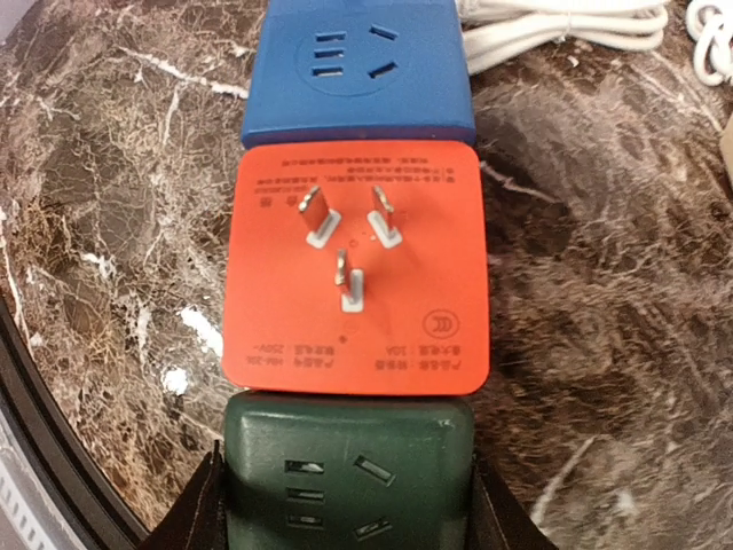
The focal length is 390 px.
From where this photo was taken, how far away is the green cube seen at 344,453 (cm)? About 7.5 centimetres.
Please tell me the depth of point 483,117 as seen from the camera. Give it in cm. About 15.4 centimetres.
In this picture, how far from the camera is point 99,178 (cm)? About 18.8 centimetres.
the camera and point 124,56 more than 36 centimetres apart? No.
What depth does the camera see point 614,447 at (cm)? About 12.5 centimetres.
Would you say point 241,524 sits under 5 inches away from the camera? Yes.
